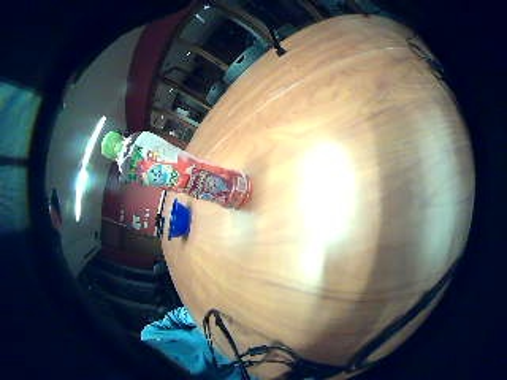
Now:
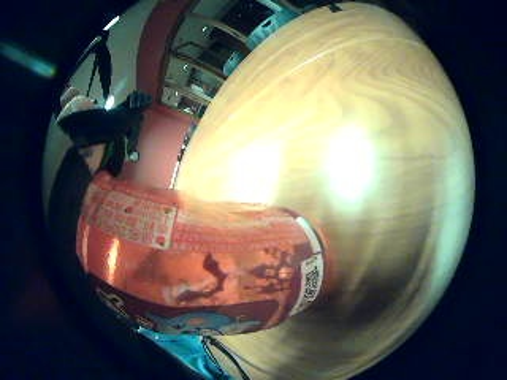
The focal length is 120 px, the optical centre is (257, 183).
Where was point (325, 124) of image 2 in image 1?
[240, 158]
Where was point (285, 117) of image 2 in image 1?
[232, 155]
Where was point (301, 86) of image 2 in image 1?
[238, 141]
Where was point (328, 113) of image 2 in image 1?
[241, 154]
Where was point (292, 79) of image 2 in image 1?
[237, 136]
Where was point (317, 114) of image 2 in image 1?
[239, 154]
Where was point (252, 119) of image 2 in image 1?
[222, 155]
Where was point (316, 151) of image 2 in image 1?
[237, 166]
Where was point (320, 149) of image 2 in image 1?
[238, 166]
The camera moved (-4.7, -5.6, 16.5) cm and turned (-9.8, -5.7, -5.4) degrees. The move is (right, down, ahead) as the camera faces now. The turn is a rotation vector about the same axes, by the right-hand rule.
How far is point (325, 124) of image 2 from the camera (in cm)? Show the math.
Match in image 1: (240, 158)
Lens distortion: too large to triangulate
Depth ≈ 6.3 cm
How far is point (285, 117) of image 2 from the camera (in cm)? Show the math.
Match in image 1: (232, 155)
Lens distortion: too large to triangulate
Depth ≈ 9.2 cm
